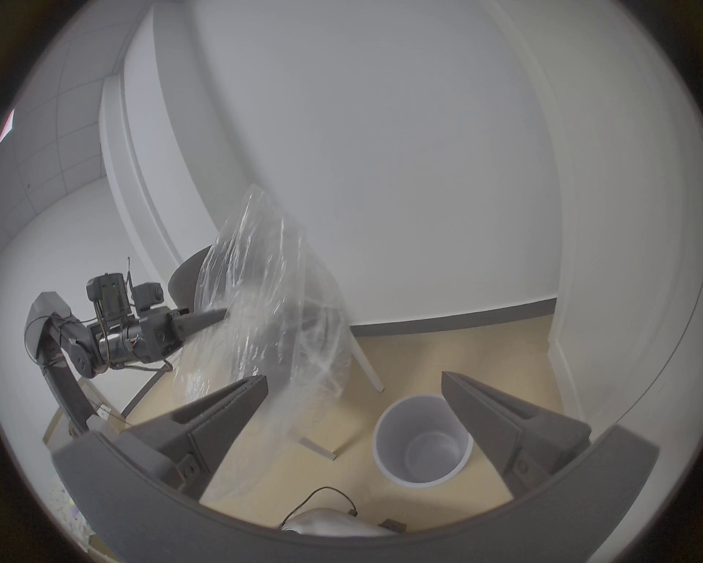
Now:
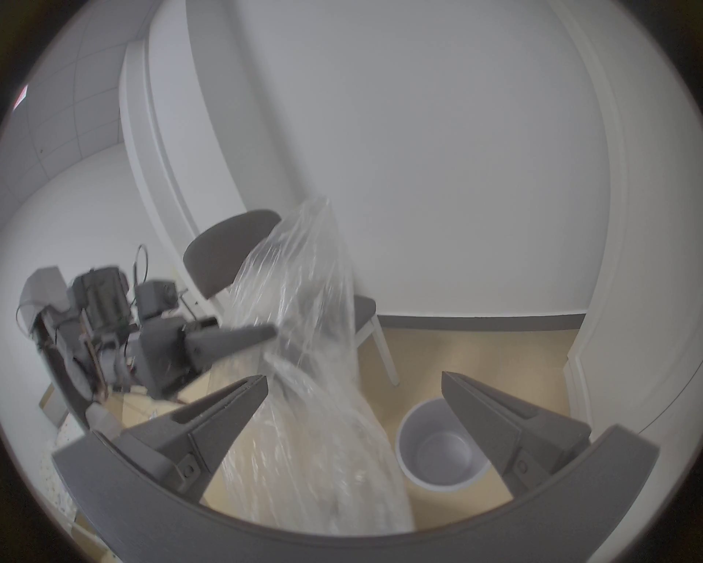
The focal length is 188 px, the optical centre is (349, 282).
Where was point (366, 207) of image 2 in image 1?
[332, 223]
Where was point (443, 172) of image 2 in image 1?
[397, 181]
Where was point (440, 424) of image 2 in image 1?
[421, 423]
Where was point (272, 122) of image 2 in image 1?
[241, 151]
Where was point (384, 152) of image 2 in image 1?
[341, 170]
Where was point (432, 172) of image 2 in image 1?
[386, 183]
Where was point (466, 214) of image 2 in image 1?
[424, 218]
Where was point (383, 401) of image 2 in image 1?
[368, 407]
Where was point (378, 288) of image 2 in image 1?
[354, 297]
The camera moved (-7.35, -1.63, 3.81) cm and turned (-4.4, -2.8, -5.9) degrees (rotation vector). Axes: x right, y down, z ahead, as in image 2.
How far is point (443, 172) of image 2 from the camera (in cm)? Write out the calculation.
Match in image 1: (397, 181)
Lens distortion: too large to triangulate
Depth by eye ≈ 51.8 cm
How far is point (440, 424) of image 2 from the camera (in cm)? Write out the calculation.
Match in image 1: (421, 423)
Lens distortion: too large to triangulate
Depth by eye ≈ 44.3 cm
